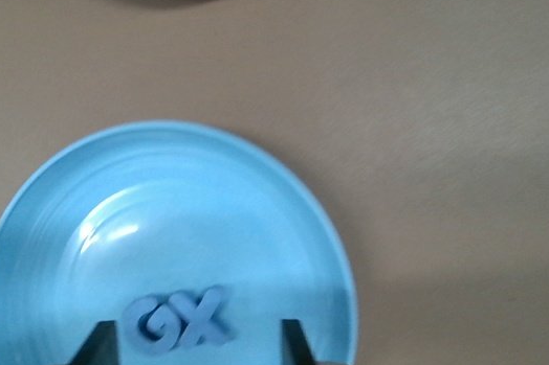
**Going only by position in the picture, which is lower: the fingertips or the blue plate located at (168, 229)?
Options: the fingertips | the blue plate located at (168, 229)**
the fingertips

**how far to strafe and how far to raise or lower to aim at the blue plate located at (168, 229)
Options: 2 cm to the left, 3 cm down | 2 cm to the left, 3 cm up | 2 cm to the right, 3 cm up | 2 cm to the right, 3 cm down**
2 cm to the left, 3 cm up

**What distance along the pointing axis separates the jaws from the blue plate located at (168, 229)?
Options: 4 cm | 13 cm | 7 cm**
7 cm

